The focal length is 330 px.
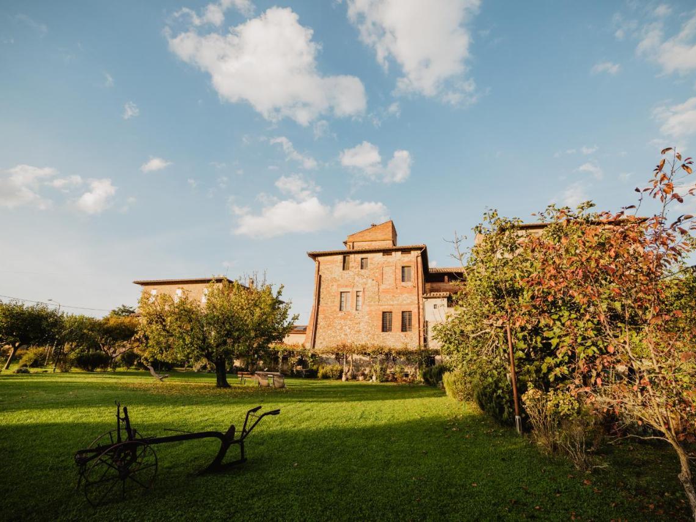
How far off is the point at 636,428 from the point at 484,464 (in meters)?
4.50

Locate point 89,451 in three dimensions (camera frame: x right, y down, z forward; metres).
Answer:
(-3.31, 2.44, 4.20)

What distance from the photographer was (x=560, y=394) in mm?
5040

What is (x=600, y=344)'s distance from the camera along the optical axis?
176 inches

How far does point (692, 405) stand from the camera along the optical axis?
3.73m

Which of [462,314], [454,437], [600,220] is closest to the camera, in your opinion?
[600,220]

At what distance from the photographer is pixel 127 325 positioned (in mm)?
30986

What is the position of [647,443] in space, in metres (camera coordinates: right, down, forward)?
(7.10, 4.36, 7.63)

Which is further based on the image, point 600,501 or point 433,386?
point 433,386

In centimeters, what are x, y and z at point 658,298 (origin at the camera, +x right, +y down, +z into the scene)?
(393, 48, 408)

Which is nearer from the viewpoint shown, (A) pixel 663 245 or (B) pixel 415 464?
(A) pixel 663 245

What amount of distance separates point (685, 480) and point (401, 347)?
21.4m

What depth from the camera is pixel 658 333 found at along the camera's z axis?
3.96 m

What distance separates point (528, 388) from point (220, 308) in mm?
13184

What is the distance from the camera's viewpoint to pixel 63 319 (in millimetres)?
26514

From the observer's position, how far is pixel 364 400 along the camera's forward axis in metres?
13.3

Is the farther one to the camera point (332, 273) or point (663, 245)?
point (332, 273)

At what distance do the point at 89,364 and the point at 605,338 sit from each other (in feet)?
104

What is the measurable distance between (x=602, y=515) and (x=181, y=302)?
16764mm

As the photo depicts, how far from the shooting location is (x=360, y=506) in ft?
14.7

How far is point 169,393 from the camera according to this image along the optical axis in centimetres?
1345

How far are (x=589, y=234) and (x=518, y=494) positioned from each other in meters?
3.96

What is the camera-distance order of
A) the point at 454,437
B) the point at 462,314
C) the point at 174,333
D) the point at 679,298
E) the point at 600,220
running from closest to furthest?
the point at 600,220 < the point at 679,298 < the point at 454,437 < the point at 462,314 < the point at 174,333
